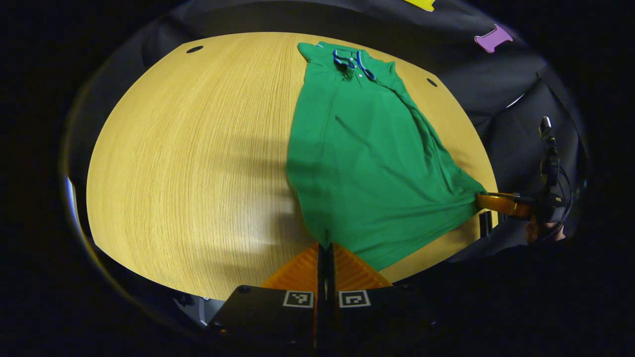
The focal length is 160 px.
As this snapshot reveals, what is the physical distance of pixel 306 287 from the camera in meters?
0.079

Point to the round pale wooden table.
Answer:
(188, 158)

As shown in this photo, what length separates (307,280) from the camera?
8.6cm

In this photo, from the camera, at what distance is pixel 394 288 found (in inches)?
2.40
